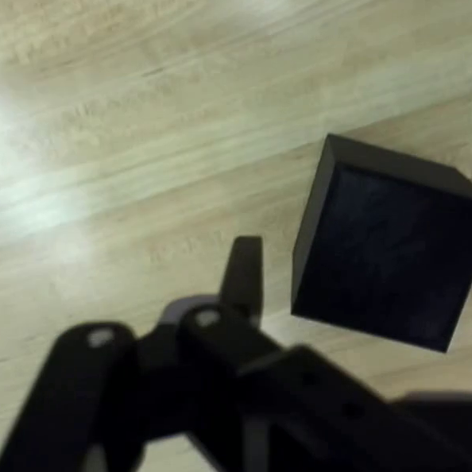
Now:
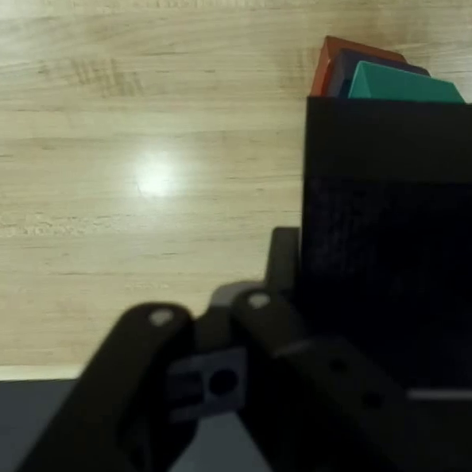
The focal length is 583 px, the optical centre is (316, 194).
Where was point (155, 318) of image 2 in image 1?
on the gripper
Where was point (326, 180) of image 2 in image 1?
moved
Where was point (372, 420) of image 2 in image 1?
on the gripper
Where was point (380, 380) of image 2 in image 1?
on the gripper
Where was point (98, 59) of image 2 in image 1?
hidden
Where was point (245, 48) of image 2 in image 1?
out of view
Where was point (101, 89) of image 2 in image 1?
hidden
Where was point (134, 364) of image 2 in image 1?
on the gripper
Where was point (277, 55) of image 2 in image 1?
out of view
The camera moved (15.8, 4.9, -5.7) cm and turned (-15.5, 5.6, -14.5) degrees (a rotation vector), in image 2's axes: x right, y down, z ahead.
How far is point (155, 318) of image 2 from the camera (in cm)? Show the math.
In image 1: it moves with the camera, so can't triangulate
Depth by eye ≈ 10.9 cm
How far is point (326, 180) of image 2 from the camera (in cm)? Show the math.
In image 1: it moved, so can't triangulate
Depth by eye ≈ 12.0 cm
